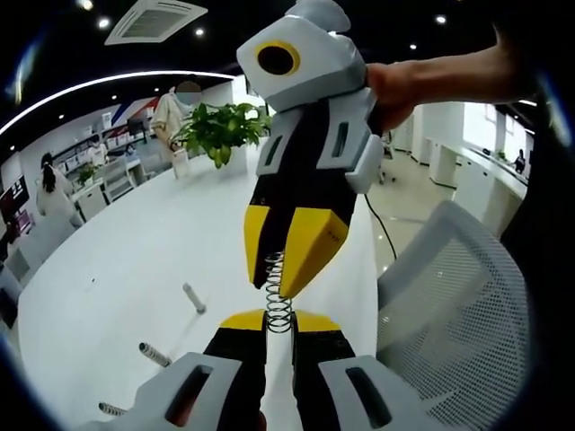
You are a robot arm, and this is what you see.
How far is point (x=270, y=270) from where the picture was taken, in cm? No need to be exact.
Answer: 11 cm or so.
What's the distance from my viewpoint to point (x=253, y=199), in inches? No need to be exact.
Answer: It's 5 in away.
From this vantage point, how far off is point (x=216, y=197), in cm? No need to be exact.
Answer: Looks like 60 cm.
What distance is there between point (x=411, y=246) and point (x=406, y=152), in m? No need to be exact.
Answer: Close to 5.79 m.
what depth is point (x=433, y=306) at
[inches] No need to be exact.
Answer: 7 in from the camera.
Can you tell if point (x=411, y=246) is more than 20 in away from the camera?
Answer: no
